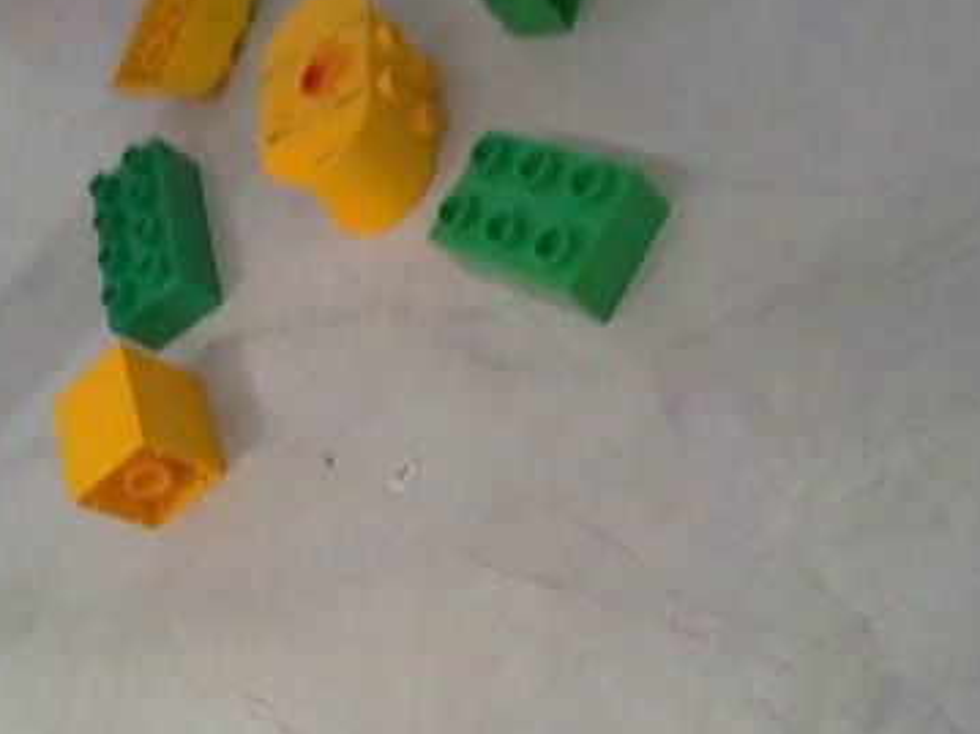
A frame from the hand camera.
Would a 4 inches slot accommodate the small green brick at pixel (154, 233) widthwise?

yes

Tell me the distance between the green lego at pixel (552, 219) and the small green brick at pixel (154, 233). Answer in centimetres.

14.5 centimetres

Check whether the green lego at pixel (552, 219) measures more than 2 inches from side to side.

no

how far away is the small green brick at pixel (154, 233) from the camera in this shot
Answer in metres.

0.333 metres

